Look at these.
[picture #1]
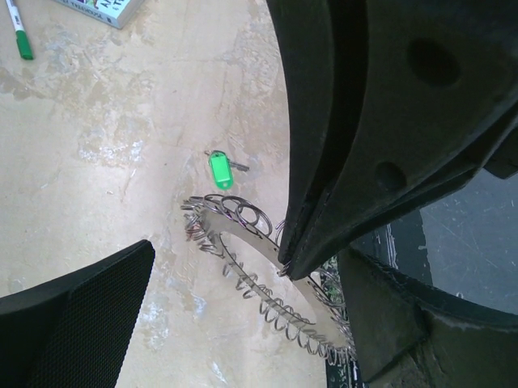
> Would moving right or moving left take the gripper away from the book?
Right
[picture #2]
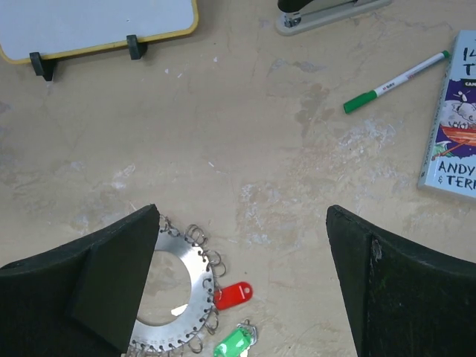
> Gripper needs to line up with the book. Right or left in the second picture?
Right
